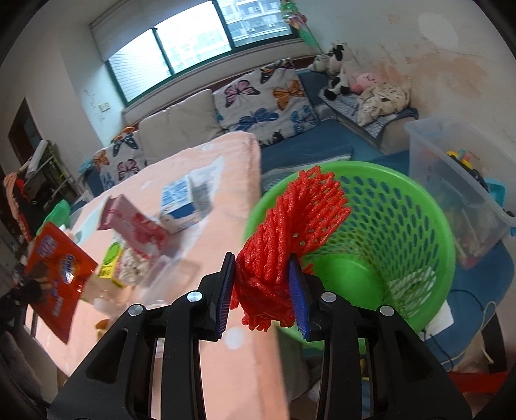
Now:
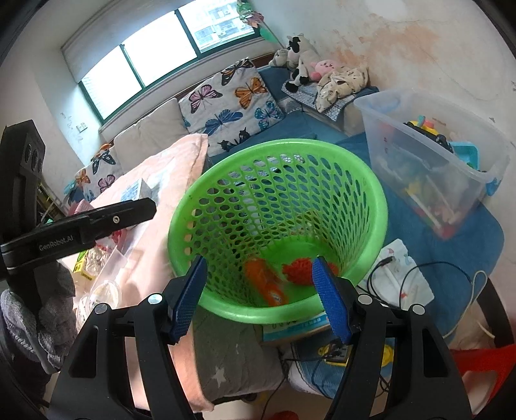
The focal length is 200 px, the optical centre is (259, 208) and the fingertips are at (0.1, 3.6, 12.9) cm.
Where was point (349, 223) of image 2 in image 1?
[406, 251]
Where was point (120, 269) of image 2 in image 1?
[163, 282]
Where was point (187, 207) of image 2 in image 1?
[260, 221]
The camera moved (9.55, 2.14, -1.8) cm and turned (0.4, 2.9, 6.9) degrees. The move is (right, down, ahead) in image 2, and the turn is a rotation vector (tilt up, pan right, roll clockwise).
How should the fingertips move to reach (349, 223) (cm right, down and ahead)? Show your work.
In image 1: (406, 251)
Lens distortion: too large to triangulate
Estimated depth ≈ 28.8 cm
Right of the camera ≈ 14.1 cm
Down from the camera ≈ 2.3 cm
Offset = (right, down, depth) - fingertips = (14.1, 2.3, 28.8) - (0.1, 3.6, 12.9) = (14.0, -1.3, 15.9) cm
Between the fingers? no
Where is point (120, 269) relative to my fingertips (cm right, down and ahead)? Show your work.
In image 1: (163, 282)
Lens distortion: too large to triangulate
Estimated depth ≈ 25.7 cm
Right of the camera ≈ -22.8 cm
Down from the camera ≈ 10.0 cm
Offset = (right, down, depth) - fingertips = (-22.8, 10.0, 25.7) - (0.1, 3.6, 12.9) = (-22.9, 6.4, 12.8) cm
Between the fingers? no
